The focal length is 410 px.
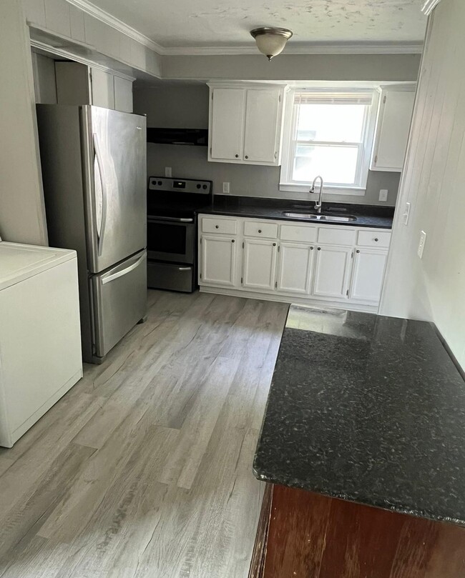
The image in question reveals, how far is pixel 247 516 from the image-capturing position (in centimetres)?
176

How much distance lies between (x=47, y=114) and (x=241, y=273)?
2296 mm

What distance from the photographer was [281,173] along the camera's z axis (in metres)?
4.35

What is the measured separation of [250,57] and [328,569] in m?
3.83

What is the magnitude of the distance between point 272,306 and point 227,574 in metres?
2.77

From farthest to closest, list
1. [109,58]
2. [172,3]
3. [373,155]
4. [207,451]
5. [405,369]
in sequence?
[373,155] > [109,58] > [172,3] > [207,451] > [405,369]

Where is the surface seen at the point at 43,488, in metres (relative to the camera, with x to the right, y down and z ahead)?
(-0.85, 0.90, 1.85)

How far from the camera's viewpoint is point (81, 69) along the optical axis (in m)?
3.04

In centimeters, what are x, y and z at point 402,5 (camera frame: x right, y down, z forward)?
(99, -165, 239)

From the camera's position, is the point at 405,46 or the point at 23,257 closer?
the point at 23,257

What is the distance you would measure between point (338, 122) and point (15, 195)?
3092mm

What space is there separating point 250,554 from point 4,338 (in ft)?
4.71

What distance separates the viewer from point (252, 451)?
213cm

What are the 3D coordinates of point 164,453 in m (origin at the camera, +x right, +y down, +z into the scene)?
(-0.35, 0.85, 2.11)

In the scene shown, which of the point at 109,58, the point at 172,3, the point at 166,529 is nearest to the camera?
the point at 166,529

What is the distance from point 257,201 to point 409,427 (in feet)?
12.1

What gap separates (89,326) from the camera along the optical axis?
2.83m

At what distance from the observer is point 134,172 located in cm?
302

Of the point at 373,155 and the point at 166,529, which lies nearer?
the point at 166,529

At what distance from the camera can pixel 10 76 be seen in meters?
2.26

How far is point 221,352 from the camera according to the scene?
3166mm

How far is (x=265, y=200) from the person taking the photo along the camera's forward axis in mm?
4461

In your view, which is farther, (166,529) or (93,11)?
(93,11)
